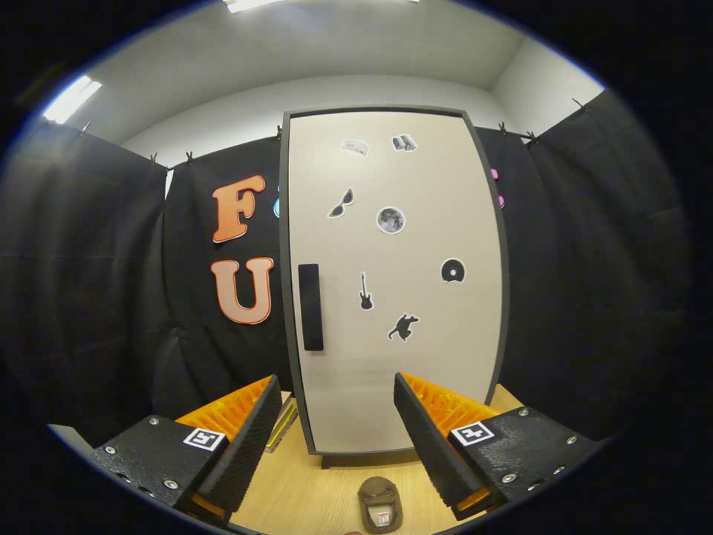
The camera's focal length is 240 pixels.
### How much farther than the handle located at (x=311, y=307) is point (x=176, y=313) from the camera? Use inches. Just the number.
23.3

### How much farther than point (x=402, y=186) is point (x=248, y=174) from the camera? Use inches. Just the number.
24.8

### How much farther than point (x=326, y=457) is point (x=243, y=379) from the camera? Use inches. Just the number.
19.9

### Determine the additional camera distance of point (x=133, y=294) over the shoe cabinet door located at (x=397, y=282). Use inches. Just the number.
15.9

